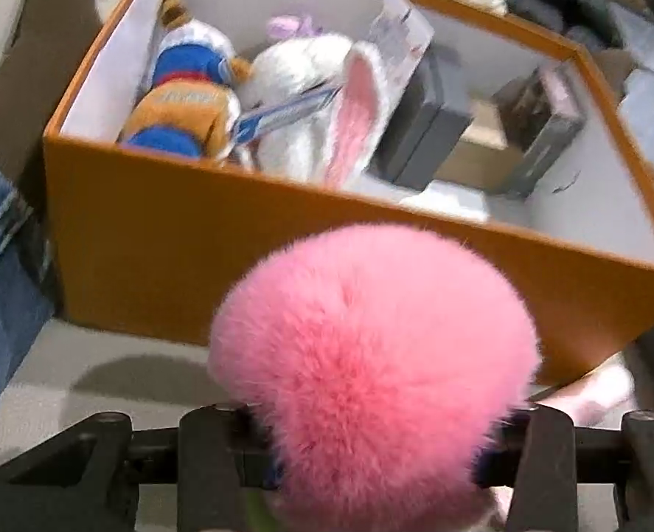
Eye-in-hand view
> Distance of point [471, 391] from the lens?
9.6 centimeters
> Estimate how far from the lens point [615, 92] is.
53.4 centimeters
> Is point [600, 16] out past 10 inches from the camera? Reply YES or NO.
YES
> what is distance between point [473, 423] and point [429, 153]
26.9 centimeters
